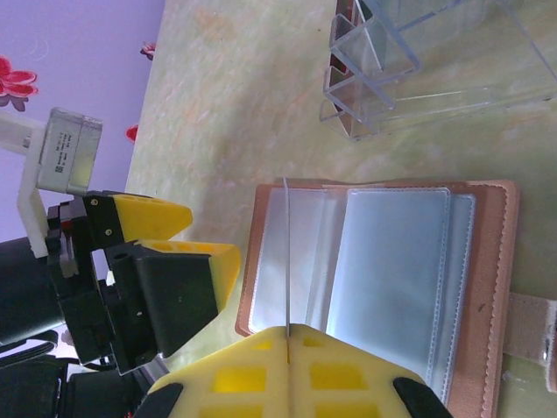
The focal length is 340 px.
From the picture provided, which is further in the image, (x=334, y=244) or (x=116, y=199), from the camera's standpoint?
(x=116, y=199)

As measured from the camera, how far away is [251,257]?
0.251m

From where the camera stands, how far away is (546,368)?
0.112m

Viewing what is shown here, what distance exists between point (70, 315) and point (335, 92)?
16.3cm

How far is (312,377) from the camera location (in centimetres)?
6.9

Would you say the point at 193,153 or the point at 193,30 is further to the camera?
the point at 193,30

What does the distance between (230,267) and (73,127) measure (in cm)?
11.1

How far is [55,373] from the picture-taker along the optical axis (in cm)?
34.6

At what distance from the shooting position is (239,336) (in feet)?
0.835

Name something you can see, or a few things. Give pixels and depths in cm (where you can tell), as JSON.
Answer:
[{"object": "clear plastic tray", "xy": [419, 60]}, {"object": "open tan-brown leather-like card holder", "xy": [493, 262], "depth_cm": 12.8}]

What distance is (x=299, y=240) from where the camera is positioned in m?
0.209

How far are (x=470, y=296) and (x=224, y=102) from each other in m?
0.292

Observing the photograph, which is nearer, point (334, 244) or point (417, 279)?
point (417, 279)

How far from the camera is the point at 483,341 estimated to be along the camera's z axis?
0.125m

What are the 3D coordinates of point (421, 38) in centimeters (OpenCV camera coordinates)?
(7.4, -8.8, 17.4)

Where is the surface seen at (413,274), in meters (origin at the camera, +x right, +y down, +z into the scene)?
(0.060, 0.029, 0.150)

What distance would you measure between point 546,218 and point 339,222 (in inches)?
3.64

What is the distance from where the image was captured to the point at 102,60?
0.653m
